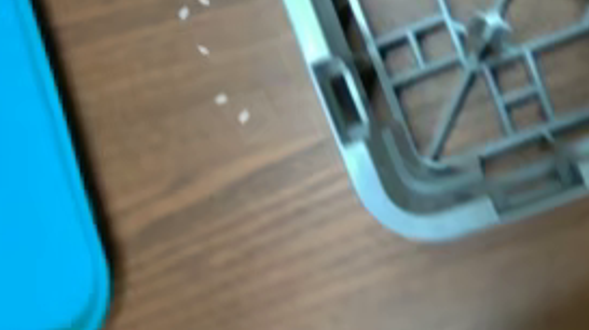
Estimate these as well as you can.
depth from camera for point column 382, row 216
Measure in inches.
That's 9.0 in.
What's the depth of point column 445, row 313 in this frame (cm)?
About 33.3 cm from the camera.
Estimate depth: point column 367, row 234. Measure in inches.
It's 13.3 in away.
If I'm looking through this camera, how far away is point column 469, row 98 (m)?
About 0.310 m.
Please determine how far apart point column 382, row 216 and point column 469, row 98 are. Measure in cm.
Around 10.6 cm.
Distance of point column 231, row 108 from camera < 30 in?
Yes
